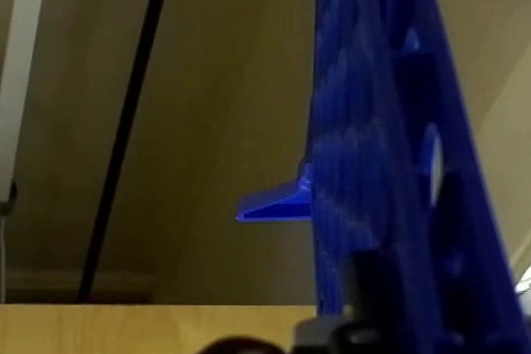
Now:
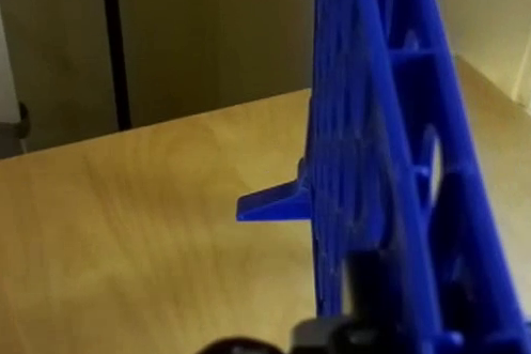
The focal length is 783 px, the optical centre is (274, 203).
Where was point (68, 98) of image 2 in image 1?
[57, 175]
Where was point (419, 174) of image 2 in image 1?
moved
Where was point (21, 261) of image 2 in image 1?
out of view
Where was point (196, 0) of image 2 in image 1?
[203, 128]
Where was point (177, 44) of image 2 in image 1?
[174, 159]
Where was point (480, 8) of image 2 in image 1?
hidden
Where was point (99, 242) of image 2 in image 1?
out of view
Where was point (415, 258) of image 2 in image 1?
on the gripper
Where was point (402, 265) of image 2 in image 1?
on the gripper
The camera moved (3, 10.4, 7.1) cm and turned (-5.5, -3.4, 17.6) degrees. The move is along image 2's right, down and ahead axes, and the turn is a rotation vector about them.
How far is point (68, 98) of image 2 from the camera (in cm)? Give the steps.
Same point in image 1: (57, 175)
Lens distortion: small
Without the rotation = (57, 175) rotated by (5.5, 3.4, -17.6) degrees = (95, 161)
Parallax in y = 161 - 98 = 63 px
Pixels from centre = 161 - 203 = -42 px
Depth = (focal length * move down - pixels from centre * move ahead) / parallax = (783 * 10.4 - (-42) * 7.1) / 63 = (8143.2 - (-298.2)) / 63 = 8441.4 / 63 = 134.0 cm
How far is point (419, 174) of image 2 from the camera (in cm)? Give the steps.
Same point in image 1: it moved, so can't triangulate
Depth by eye: about 13.9 cm
